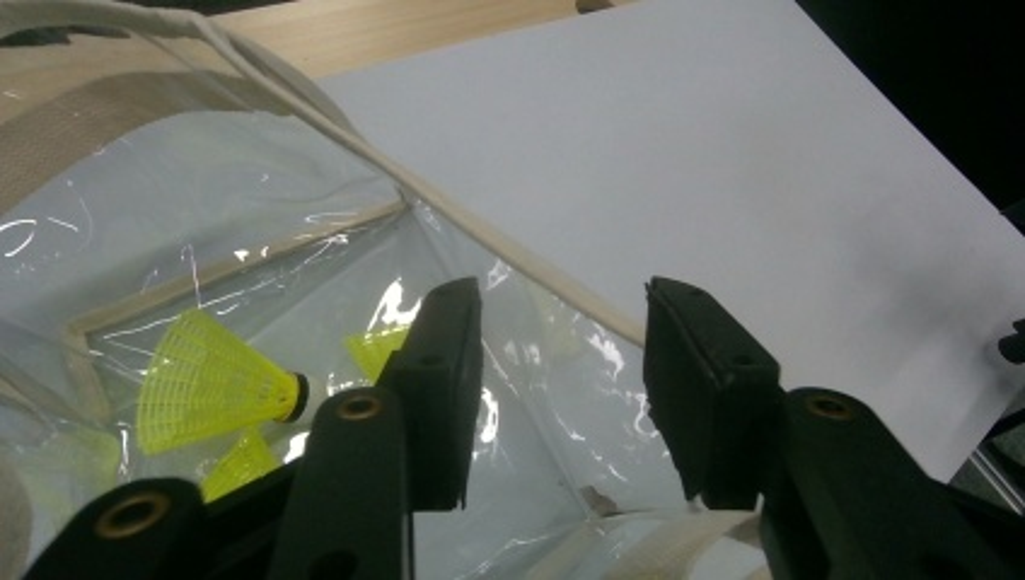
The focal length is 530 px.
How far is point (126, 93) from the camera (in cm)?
21.5
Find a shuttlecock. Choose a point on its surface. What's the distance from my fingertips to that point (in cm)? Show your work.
Where the fingertips would meet: at (557, 324), depth ~ 11.4 cm
Shuttlecock: at (204, 383), depth ~ 22.7 cm
Ahead = object depth - fingertip depth = 22.7 - 11.4 = 11.3 cm
Right of the fingertips ~ -14.4 cm
Down from the fingertips ~ 3.3 cm
Distance = sqrt(ahead**2 + right**2 + down**2) = sqrt(11.3**2 + (-14.4)**2 + 3.3**2) = 18.6 cm
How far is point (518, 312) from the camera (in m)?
0.355
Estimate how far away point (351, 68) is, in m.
0.423
